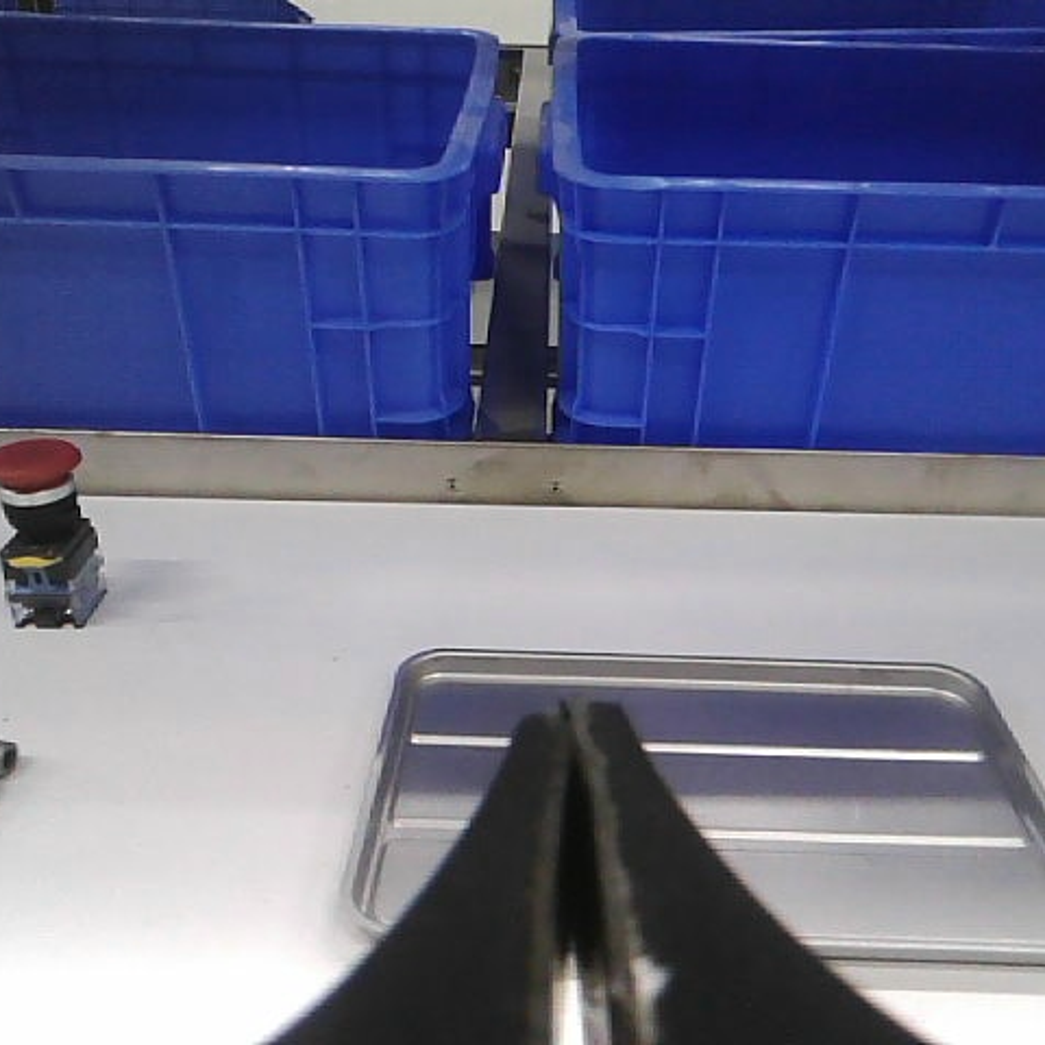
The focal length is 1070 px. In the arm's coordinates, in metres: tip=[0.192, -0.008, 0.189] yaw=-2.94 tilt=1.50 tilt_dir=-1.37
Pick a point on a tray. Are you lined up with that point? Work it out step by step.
Tray: at (871, 795)
Spot straight below the gripper: below the image
Error right in the image: about 0.108 m
Error up in the image: about 0.214 m
Image right, in the arm's axes = (cos(yaw), sin(yaw)) = (cos(-2.94), sin(-2.94)) = (-0.980, -0.200)
Image up, in the arm's axes = (-sin(yaw), cos(yaw)) = (0.200, -0.980)
Move = error right * image right + error up * image up = 0.108 * (-0.980, -0.200) + 0.214 * (0.200, -0.980) = (-0.063, -0.231) m
Goal = tip + move = (0.192, -0.008) + (-0.063, -0.231) = (0.129, -0.239) m
Length of the move = sqrt((-0.063)^2 + (-0.231)^2) = 0.239 m
Lined up (within 0.02 m)? 0.239 >= 0.02, so no
